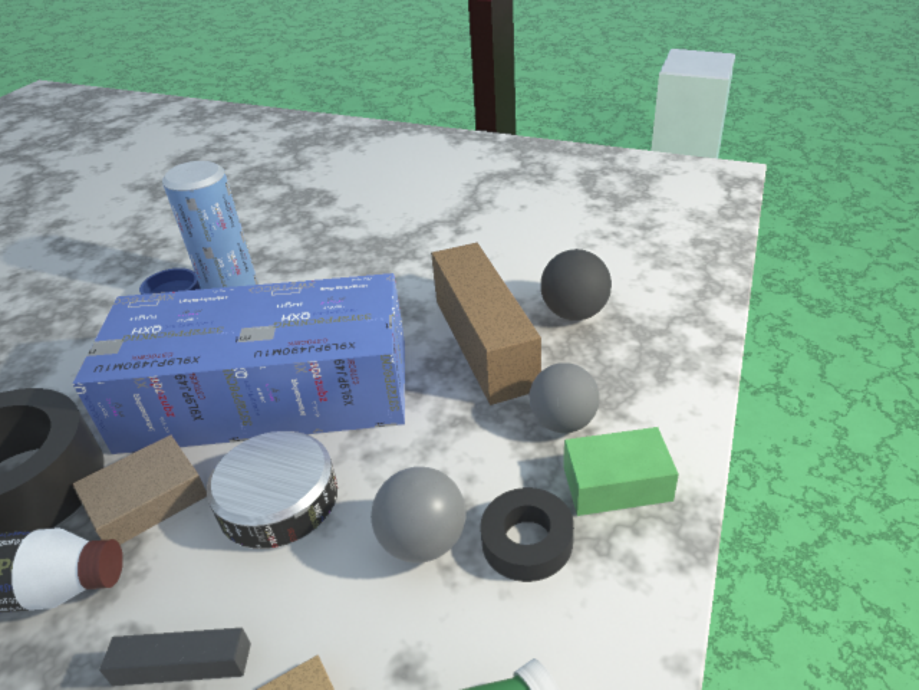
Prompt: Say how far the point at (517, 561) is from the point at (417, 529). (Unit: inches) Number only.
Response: 3

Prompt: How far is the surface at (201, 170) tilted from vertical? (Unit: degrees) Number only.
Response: 90

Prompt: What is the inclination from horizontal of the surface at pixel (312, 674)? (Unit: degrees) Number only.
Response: 0

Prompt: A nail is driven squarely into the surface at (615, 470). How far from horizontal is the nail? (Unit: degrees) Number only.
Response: 90

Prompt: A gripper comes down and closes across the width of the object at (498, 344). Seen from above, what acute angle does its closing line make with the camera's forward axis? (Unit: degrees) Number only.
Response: 72

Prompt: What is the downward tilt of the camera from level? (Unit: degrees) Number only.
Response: 39

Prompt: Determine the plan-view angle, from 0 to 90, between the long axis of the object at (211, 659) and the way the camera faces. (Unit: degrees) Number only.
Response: 87

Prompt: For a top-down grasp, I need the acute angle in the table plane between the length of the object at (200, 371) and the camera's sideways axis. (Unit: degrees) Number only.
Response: 3

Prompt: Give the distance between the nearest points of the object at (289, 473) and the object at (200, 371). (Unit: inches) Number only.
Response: 1

